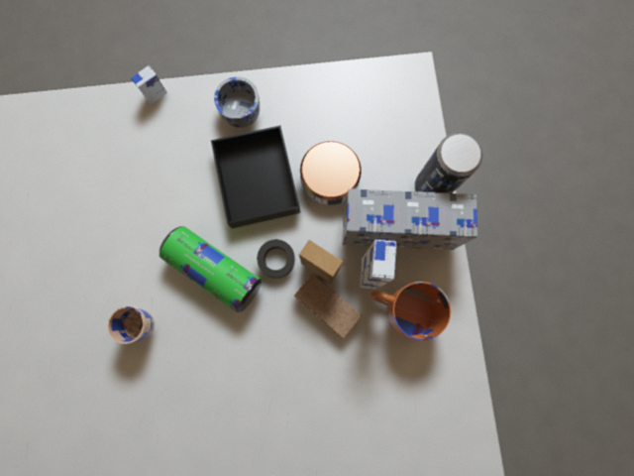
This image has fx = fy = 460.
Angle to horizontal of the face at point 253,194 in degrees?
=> 0
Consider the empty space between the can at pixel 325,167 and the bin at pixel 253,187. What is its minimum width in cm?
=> 1.0
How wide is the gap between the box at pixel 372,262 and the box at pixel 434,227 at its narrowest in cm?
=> 1.8
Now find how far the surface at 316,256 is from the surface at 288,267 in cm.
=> 8.0
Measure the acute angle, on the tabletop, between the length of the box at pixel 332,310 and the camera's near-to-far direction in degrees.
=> 50
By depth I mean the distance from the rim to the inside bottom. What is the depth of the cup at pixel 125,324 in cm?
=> 5.7
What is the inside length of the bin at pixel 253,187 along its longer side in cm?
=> 11.6
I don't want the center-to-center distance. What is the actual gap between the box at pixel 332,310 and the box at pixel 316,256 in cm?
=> 0.4
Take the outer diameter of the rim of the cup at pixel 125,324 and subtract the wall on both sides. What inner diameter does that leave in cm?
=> 4.2
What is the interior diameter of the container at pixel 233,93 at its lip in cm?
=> 5.4
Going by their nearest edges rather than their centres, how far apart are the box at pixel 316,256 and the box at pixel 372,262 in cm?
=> 3.0
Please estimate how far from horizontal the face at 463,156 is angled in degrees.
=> 0
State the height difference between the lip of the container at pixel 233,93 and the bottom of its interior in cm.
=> 3.0
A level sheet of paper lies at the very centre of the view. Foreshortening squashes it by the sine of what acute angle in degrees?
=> 80
